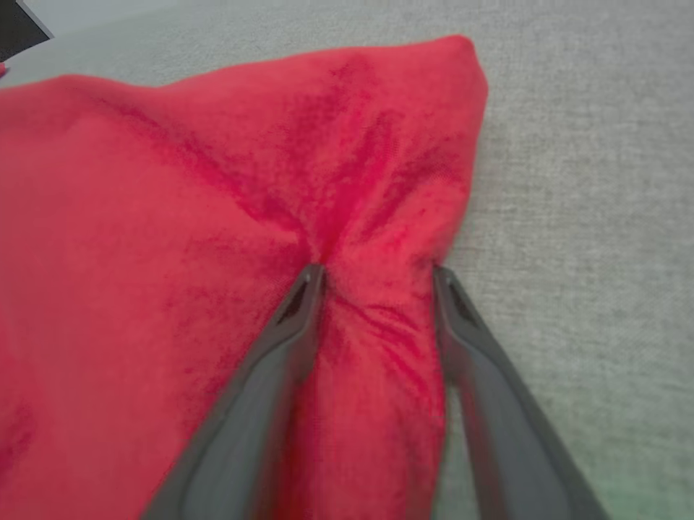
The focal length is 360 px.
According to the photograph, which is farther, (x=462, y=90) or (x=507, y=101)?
(x=507, y=101)

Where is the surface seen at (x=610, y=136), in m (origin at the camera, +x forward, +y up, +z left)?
(0.098, 0.038, -0.080)

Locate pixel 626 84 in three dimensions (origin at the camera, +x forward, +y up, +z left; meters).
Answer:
(0.107, 0.059, -0.094)

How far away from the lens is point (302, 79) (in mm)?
99

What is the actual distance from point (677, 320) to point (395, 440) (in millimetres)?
69

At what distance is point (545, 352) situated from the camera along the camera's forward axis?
77 millimetres

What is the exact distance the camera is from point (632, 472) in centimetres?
6.2

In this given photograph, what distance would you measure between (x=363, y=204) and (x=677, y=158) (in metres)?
0.090

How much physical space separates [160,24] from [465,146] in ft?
0.945

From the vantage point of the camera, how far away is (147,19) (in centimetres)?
29.2

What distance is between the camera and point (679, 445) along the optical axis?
0.201 ft

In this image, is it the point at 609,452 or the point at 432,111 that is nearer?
the point at 609,452

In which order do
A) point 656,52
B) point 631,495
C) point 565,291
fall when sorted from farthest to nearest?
point 656,52 > point 565,291 > point 631,495

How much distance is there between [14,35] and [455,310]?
2.094 metres

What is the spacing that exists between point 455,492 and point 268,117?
10.4 centimetres

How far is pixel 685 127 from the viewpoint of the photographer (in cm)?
9.2

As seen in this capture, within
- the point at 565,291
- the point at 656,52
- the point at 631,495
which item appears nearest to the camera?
the point at 631,495

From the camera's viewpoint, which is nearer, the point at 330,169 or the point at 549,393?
the point at 549,393

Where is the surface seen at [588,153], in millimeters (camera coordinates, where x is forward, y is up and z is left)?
(98, 32, -72)

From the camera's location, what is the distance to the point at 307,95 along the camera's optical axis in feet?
0.322

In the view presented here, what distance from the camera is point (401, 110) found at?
3.65 inches

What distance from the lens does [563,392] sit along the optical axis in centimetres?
7.2
